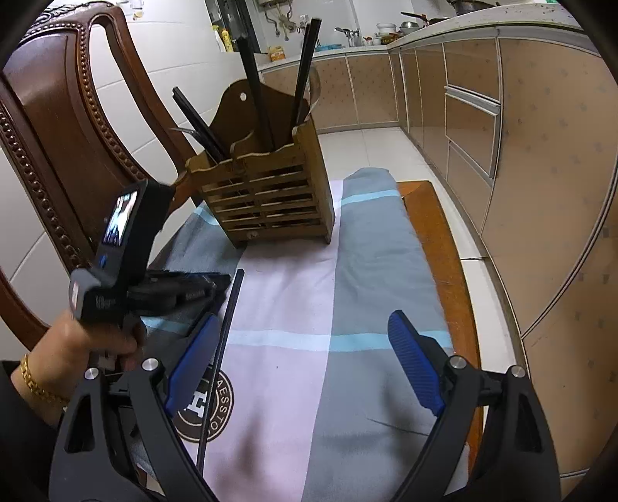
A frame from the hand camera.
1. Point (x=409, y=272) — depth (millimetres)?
213 mm
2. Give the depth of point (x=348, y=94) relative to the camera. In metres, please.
1.74 m
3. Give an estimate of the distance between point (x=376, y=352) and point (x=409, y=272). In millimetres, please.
88 mm
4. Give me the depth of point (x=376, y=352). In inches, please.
6 in
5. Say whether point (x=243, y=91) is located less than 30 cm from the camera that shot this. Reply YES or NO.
YES
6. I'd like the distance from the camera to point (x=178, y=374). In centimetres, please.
7 cm
